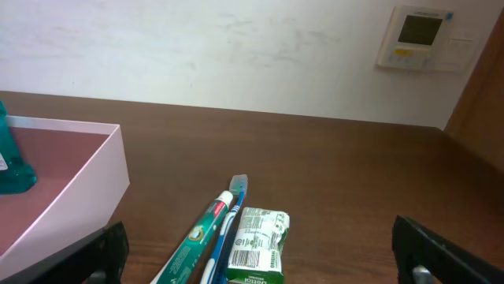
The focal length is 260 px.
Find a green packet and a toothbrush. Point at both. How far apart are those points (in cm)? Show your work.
Green packet: at (254, 263), depth ≈ 23.6 cm
Toothbrush: at (239, 184), depth ≈ 36.0 cm
Offset in the image plane ≈ 5.6 cm
Depth offset = 36.0 − 23.6 = 12.4 cm
Straight-line distance = √(offset in the image plane² + depth offset²) = √(5.6² + 12.4²) = 13.6 cm
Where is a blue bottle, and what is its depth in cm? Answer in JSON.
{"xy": [18, 178], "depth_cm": 30.9}
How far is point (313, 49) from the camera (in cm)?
56.4
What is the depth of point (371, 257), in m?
0.297
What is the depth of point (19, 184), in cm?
31.1
